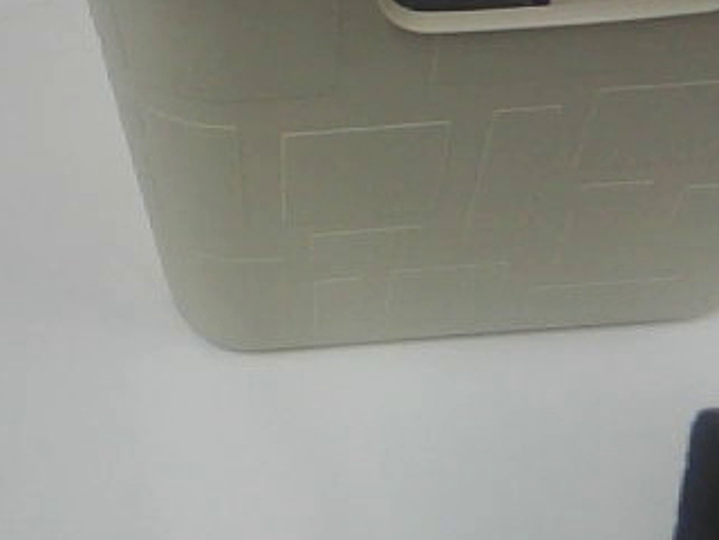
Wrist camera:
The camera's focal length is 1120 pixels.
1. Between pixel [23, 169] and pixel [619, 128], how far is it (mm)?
Roughly 261mm
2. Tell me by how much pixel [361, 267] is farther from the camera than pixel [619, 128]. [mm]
Roughly 50mm
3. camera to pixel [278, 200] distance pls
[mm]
Roughly 330mm
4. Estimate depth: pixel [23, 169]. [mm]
Roughly 466mm
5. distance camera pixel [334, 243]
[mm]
Roughly 352mm
